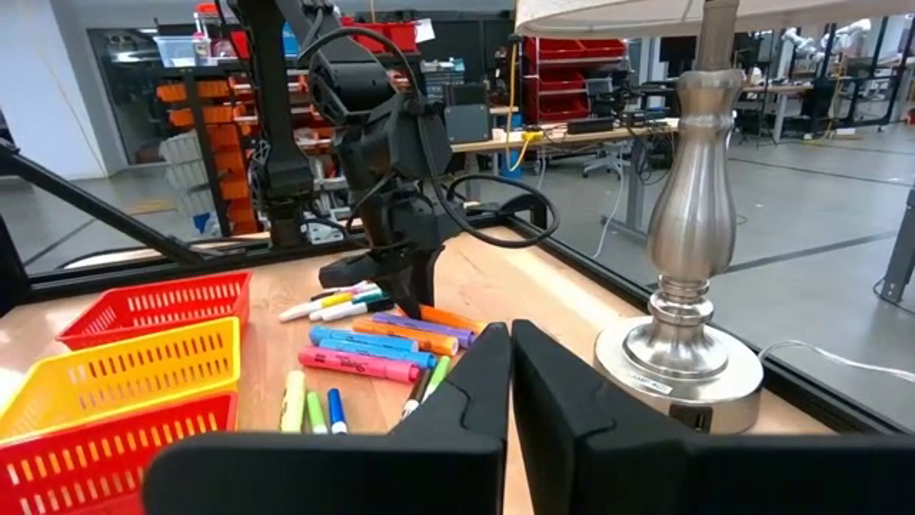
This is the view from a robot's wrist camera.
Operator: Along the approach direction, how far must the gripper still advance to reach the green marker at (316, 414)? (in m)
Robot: 0.205
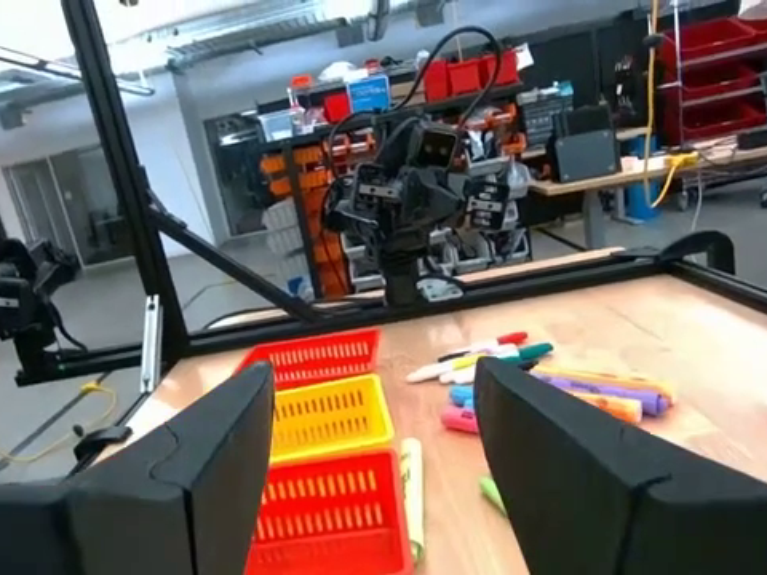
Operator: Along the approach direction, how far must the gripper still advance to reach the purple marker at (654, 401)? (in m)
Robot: 0.256
